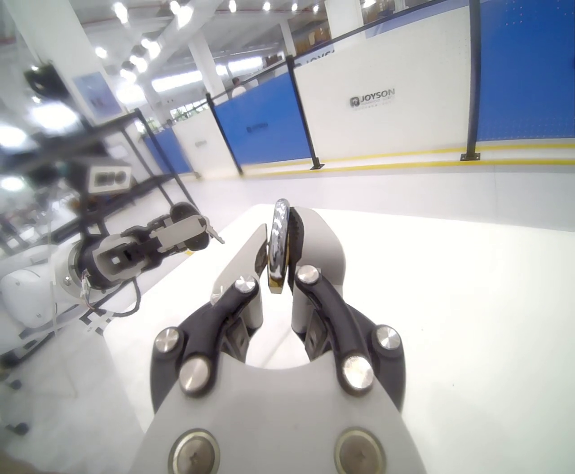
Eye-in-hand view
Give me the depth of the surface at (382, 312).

It's 33.2 cm away.

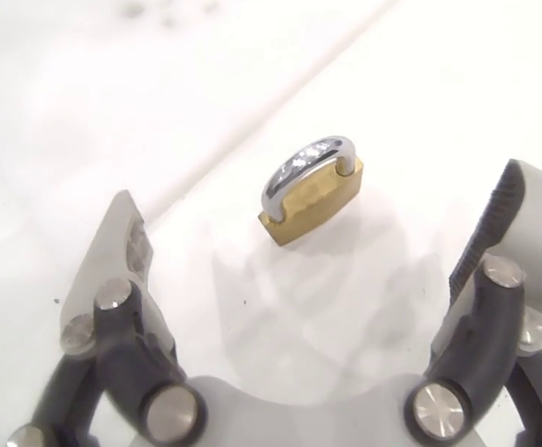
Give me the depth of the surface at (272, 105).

It's 18.4 cm away.

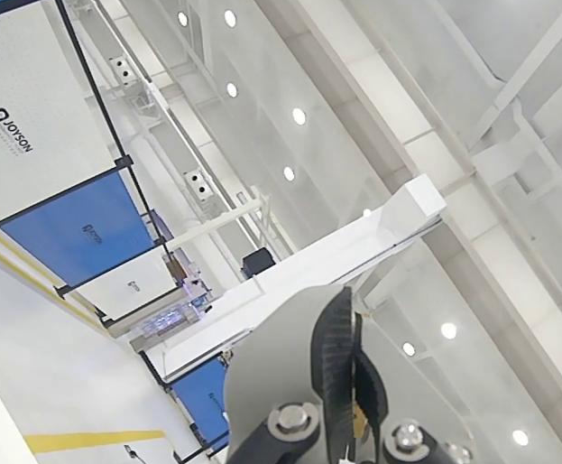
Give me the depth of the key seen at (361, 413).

It's 12.6 cm away.

